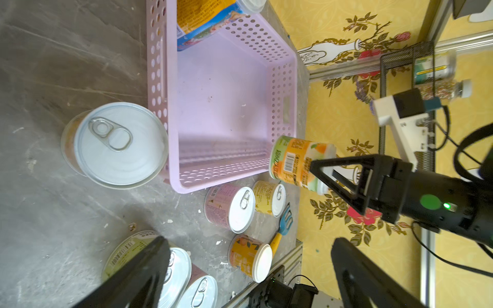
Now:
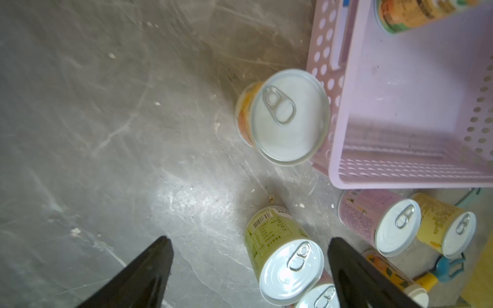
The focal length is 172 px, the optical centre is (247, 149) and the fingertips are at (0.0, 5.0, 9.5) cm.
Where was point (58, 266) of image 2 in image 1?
out of view
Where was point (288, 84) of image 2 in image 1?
[119, 114]
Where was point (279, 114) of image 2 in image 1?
[114, 142]
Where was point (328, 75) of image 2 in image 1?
[162, 105]
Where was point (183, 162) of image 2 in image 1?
out of view
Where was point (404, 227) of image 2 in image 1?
[246, 207]
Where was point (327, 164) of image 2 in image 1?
[169, 177]
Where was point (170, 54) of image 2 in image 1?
out of view
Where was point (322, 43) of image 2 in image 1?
[155, 79]
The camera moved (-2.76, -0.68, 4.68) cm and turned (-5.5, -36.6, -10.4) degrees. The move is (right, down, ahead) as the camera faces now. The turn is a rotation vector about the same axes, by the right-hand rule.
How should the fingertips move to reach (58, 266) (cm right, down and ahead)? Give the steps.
Same point in image 1: out of view, so can't triangulate
Depth by eye ≈ 17.2 cm
Right of the camera ≈ -19.0 cm
Down from the camera ≈ 11.0 cm
From the fingertips = (right, down, depth) - fingertips = (-19.0, 11.0, 17.2) - (0.0, 5.0, 9.5) = (-19.0, 6.0, 7.7) cm
Between the fingers? no
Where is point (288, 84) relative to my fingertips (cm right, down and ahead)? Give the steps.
Same point in image 1: (119, 114)
Lens distortion: small
Corrected for the turn = (119, 114) rotated by (5.5, 36.6, 10.4) degrees = (253, 95)
Shift in x = 253 - 288 = -35 px
Pixels from centre = 253 - 247 = 6 px
Depth = (focal length * move right - pixels from centre * move ahead) / shift = (172 * (-2.76) - 6 * 4.68) / (-35) = (-474.72 - 28.08) / (-35) = -502.8 / (-35) = 14.4 cm
Right of the camera ≈ 3.4 cm
Down from the camera ≈ -5.1 cm
From the fingertips = (right, down, depth) - fingertips = (3.4, -5.1, 14.4) - (0.0, 5.0, 9.5) = (3.4, -10.1, 4.9) cm
Between the fingers? no
